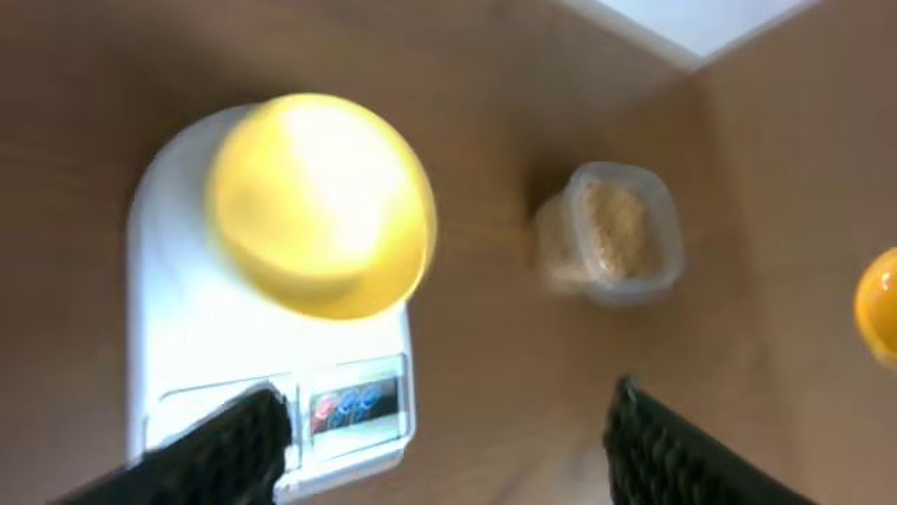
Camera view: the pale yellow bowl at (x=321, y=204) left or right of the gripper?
left
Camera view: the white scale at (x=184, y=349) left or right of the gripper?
left
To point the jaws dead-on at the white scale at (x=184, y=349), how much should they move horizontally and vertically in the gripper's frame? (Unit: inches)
left by 5.3 in / down by 2.8 in
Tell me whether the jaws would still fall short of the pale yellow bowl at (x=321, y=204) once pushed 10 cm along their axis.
yep
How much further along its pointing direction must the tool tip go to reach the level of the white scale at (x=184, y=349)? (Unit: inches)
4.4 in
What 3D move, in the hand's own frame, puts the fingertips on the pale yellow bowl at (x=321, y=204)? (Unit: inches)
left by 3.0 in / down by 0.8 in / forward by 7.3 in
